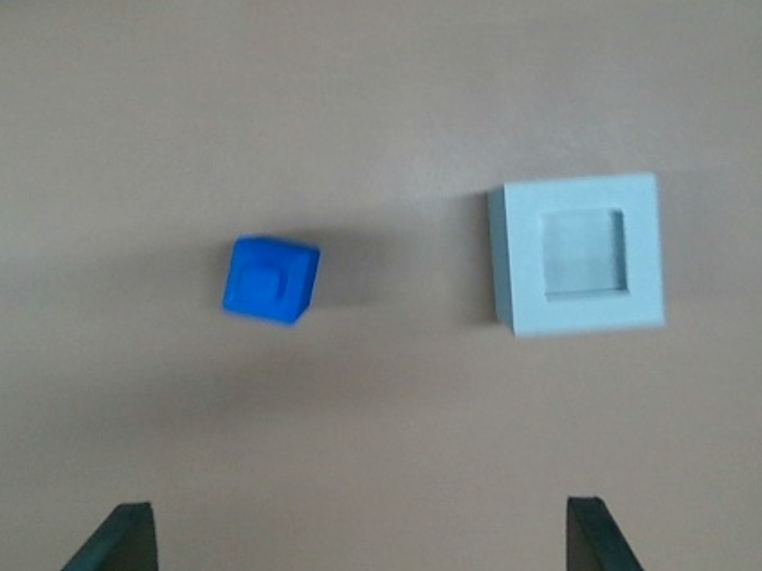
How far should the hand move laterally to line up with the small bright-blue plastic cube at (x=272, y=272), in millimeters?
78 millimeters left, more or less.
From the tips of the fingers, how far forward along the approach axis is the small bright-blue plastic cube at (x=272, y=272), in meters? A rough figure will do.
0.28 meters from the fingertips.
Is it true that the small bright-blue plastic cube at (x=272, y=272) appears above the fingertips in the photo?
Yes.
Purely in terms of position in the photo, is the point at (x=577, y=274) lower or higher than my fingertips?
The point at (x=577, y=274) is higher in the photo.
